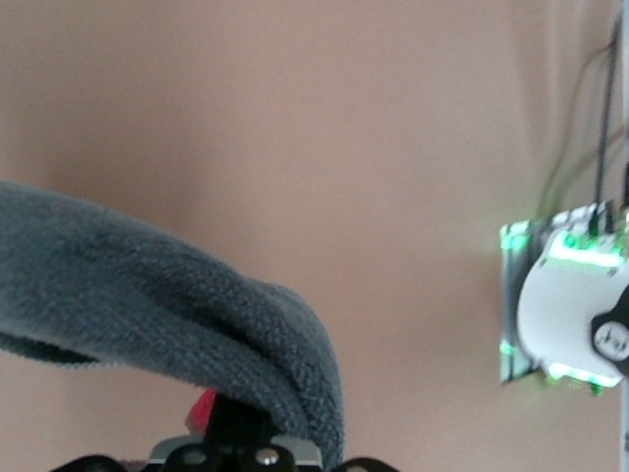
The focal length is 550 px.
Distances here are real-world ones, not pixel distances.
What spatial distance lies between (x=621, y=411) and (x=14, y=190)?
3.027ft

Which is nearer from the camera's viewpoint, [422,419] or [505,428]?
[422,419]

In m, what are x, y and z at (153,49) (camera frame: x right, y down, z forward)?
(-0.126, -0.147, 0.418)

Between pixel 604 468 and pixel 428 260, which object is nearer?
pixel 428 260

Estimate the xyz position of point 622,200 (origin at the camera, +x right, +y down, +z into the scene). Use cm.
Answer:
(42.4, -5.0, 78.6)

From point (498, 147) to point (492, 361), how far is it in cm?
25.5

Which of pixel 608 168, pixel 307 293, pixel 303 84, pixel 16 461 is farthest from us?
pixel 608 168

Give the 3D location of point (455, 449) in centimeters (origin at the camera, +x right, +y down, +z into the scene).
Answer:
(16.3, 24.8, 66.8)

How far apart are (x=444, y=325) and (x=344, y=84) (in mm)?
292

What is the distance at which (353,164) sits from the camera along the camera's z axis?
0.54 meters

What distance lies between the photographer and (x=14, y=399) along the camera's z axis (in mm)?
399

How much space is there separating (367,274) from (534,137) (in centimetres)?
28.7

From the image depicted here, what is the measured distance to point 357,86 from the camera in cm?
52.7

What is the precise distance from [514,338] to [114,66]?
557 mm

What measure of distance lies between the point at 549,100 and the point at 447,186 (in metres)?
0.20

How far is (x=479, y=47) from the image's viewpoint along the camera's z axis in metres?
0.61

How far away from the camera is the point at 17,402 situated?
400 millimetres

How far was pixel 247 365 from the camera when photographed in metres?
0.14

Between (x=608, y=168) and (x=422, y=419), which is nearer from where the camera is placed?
(x=422, y=419)

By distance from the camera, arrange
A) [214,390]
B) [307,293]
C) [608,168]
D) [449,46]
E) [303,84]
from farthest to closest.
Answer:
1. [608,168]
2. [449,46]
3. [307,293]
4. [303,84]
5. [214,390]

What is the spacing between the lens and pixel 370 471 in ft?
0.37

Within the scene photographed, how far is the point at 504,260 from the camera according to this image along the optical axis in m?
0.67

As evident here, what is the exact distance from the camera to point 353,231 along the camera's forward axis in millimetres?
547
